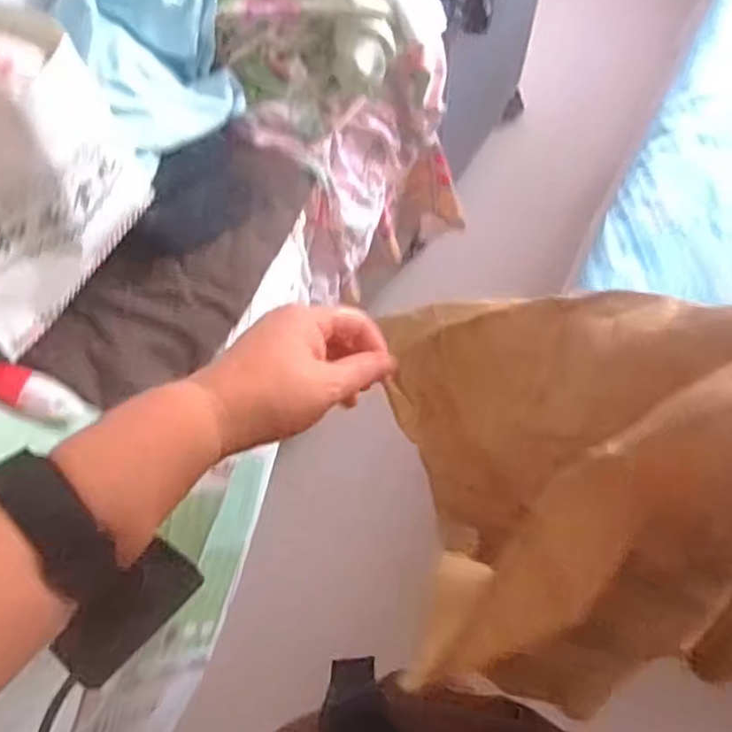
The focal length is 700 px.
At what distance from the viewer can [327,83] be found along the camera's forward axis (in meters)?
0.877

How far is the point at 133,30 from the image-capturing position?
2.670ft

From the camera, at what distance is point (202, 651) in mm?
921

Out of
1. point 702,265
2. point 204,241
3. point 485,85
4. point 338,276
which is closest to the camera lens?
point 204,241

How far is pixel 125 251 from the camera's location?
2.521 ft

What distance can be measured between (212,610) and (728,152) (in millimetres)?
963

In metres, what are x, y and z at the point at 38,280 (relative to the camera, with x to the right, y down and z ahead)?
(-0.282, -0.075, 0.631)

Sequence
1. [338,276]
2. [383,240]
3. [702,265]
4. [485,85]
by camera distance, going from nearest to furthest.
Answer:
[702,265] → [338,276] → [383,240] → [485,85]

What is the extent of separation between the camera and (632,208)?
97.6 cm

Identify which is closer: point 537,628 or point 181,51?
point 537,628

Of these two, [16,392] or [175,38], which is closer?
[16,392]

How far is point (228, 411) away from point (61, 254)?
14.97 inches

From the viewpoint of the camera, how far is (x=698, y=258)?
0.916 m

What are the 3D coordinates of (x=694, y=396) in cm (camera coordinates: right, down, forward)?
(12.1, 1.1, 25.0)

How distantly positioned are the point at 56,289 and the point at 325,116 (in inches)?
16.43

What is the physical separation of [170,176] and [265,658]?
99.9cm

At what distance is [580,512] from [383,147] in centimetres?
83.5

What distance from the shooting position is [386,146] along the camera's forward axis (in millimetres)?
1002

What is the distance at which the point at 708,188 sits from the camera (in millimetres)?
967

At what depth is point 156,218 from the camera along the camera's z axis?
791 millimetres

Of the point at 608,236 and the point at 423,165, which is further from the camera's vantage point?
the point at 423,165

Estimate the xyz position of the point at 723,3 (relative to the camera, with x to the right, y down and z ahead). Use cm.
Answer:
(59.2, -59.9, 111.5)
